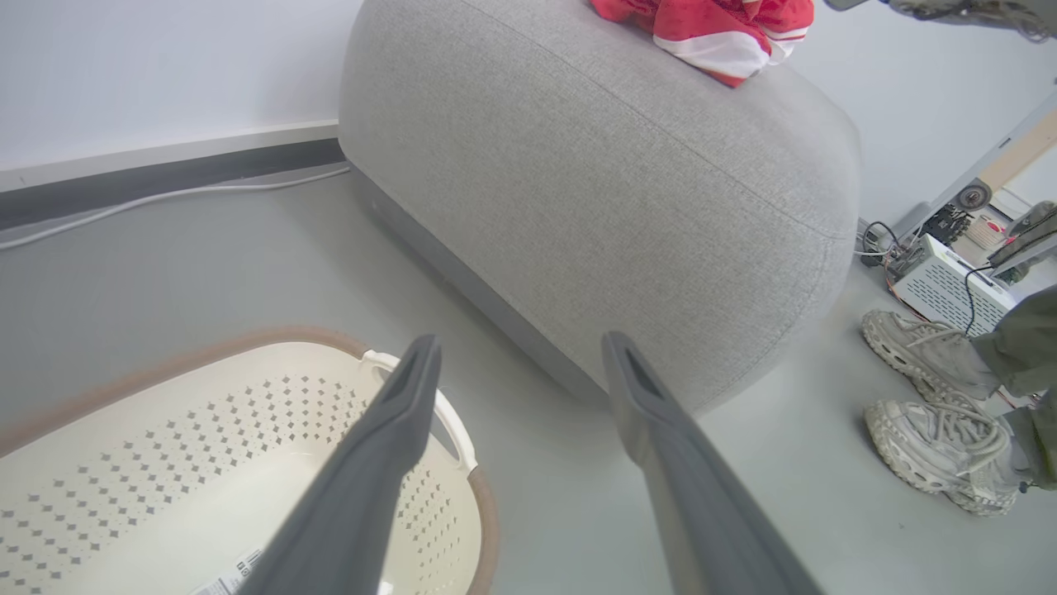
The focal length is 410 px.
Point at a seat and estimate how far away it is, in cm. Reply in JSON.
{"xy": [594, 181], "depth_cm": 33.0}
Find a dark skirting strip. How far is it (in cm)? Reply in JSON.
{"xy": [165, 178], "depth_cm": 50.2}
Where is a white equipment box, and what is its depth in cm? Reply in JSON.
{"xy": [949, 290], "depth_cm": 109.0}
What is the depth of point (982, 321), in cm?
106.8
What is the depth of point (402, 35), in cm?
39.3
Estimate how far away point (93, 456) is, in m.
0.23
